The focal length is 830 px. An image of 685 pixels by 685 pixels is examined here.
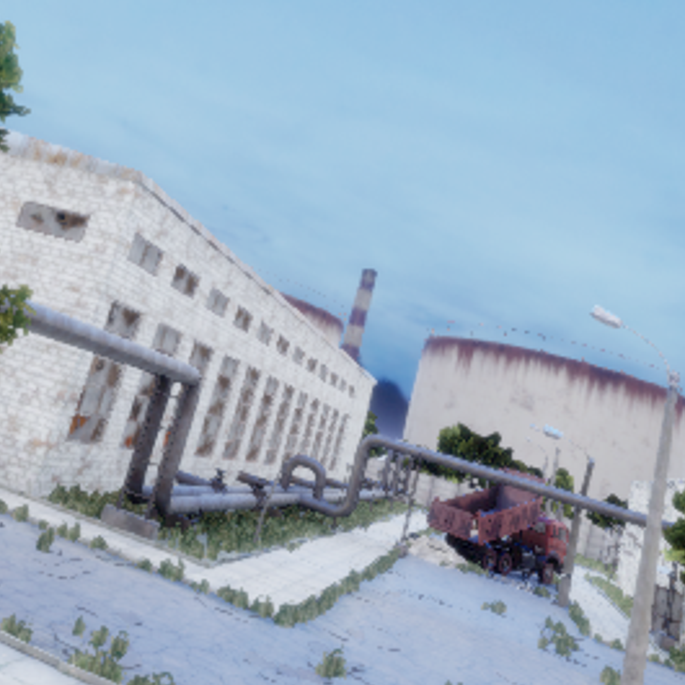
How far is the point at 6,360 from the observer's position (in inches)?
1123

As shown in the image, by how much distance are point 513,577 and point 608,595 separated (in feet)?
40.1

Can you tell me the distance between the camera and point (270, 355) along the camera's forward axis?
166 feet

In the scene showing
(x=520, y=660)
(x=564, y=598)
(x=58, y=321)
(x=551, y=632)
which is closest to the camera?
(x=58, y=321)

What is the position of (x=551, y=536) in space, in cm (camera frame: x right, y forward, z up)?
(1213, 5577, -1090)

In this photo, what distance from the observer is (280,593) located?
26.0 metres

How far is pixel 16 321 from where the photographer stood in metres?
10.5

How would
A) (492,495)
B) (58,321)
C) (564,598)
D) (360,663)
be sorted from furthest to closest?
(492,495), (564,598), (360,663), (58,321)

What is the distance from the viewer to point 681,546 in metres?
40.0

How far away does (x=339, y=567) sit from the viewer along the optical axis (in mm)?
35026

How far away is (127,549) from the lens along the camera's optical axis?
24723mm

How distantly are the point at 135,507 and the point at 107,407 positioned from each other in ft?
13.0

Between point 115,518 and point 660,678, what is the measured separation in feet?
67.0

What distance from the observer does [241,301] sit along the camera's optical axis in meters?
43.2

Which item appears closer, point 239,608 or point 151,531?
point 239,608

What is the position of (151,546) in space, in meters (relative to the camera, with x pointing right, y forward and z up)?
(-5.93, 26.26, -5.86)

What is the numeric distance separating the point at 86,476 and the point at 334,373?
40487 mm

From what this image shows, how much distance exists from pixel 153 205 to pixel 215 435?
17.5 m

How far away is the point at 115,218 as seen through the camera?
2868 centimetres

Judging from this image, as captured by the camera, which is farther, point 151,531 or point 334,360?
point 334,360

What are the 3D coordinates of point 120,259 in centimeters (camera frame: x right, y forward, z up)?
(-809, 2908, 303)

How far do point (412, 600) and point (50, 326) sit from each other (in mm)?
19627

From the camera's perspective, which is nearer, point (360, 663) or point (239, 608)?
point (360, 663)
